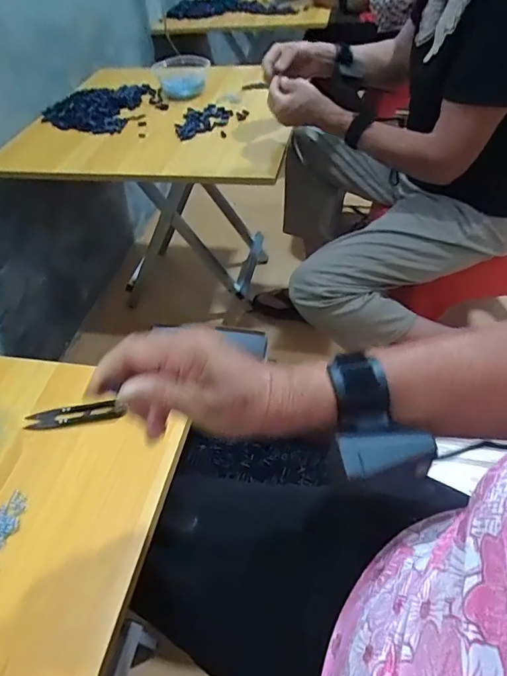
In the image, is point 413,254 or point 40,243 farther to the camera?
point 40,243

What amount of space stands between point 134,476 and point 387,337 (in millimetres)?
616

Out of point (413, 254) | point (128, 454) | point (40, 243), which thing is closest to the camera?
point (128, 454)

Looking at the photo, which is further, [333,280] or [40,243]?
[40,243]

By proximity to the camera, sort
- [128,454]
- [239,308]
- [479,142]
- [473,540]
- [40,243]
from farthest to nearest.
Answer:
[239,308]
[40,243]
[479,142]
[128,454]
[473,540]

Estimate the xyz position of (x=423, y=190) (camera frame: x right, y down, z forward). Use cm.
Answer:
(31.0, -27.0, 86.0)

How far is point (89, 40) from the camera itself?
118.6 cm

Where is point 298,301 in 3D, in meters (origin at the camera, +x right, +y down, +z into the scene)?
(0.085, -0.069, 0.880)

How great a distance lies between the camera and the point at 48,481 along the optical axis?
1.403 ft

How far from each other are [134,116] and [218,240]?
23.69 inches

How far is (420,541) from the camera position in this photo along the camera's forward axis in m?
0.325

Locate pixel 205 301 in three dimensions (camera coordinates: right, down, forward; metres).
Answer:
(-0.159, -0.122, 1.564)

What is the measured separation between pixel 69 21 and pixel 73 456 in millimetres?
1130

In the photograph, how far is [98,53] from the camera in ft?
4.023

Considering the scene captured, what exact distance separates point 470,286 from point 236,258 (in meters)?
0.855

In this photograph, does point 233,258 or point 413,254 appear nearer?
point 413,254

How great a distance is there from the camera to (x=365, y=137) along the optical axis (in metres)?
0.786

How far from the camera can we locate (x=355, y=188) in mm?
1075

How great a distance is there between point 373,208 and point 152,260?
727 millimetres

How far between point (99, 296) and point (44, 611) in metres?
1.036

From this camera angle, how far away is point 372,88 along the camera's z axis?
0.988 meters

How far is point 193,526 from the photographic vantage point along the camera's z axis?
0.430 metres

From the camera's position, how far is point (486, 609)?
191 millimetres
